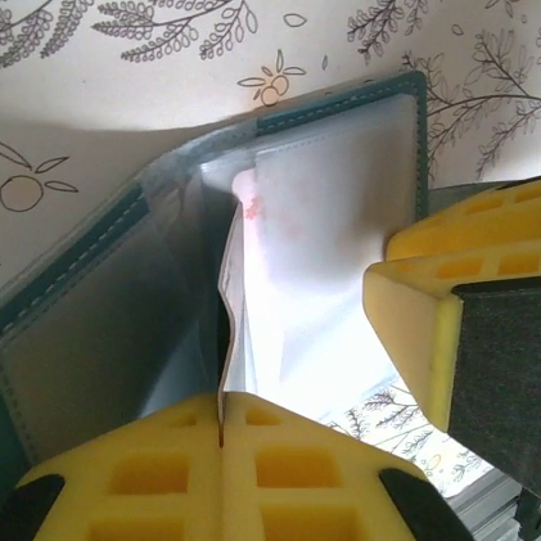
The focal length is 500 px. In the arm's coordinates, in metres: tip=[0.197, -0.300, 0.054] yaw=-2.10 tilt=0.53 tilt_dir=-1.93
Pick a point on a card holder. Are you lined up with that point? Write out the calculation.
Card holder: pixel (108, 332)
Spot straight below the gripper: (153, 339)
Offset right in the image ≈ -0.013 m
Offset up in the image ≈ 0.008 m
Image right, in the arm's axes = (cos(yaw), sin(yaw)) = (cos(-2.10), sin(-2.10)) = (-0.505, -0.863)
Image up, in the arm's axes = (-sin(yaw), cos(yaw)) = (0.863, -0.505)
Move = offset right * image right + offset up * image up = -0.013 * (-0.505, -0.863) + 0.008 * (0.863, -0.505) = (0.013, 0.007) m
New position = tip + move = (0.197, -0.300) + (0.013, 0.007) = (0.210, -0.293) m
Distance to move = sqrt(0.013^2 + 0.007^2) = 0.015 m
Lined up (within 0.02 m)? 0.015 < 0.02, so yes
